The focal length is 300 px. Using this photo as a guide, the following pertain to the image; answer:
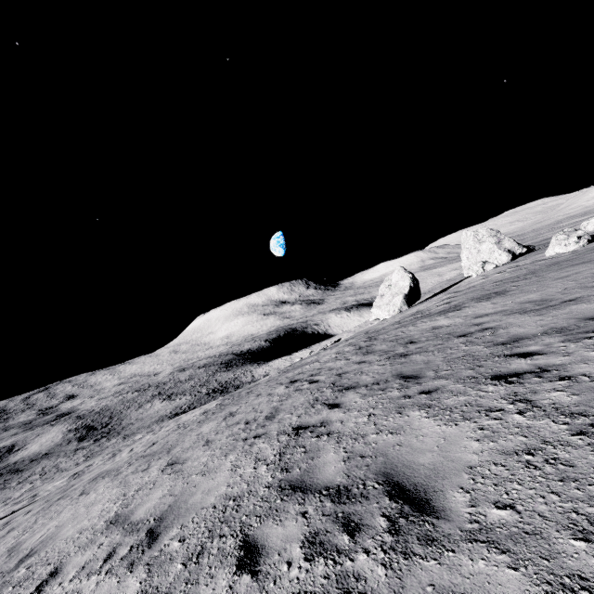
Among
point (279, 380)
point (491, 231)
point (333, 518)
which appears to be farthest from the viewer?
point (491, 231)

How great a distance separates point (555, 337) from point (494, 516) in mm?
4950

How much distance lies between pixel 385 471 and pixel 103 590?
13.1ft

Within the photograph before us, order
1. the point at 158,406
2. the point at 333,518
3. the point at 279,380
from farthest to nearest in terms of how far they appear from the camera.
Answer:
the point at 158,406 → the point at 279,380 → the point at 333,518

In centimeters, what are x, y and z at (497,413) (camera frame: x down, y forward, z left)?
(166, 423, -286)

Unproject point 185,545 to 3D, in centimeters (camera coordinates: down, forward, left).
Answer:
(340, 406, 153)

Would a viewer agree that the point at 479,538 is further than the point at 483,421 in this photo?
No

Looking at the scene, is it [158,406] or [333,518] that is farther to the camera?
[158,406]

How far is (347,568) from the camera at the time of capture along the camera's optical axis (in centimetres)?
276

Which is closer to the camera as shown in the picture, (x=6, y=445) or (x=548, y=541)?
(x=548, y=541)

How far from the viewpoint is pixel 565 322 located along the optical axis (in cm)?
667

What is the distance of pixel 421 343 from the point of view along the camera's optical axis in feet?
33.2

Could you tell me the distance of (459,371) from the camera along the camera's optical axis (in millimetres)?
6254

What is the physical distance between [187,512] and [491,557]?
453 centimetres

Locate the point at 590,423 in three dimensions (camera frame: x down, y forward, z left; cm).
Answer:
(143, 334, -331)

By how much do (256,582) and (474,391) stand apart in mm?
4256

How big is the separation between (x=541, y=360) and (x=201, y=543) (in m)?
6.13

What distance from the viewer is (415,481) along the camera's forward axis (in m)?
3.56

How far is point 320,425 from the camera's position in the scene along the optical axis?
6.33 metres

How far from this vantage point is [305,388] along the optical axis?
10531 mm

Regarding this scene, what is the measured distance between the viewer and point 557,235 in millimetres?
19781

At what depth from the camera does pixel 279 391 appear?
1224cm

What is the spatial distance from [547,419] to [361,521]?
2.63 metres
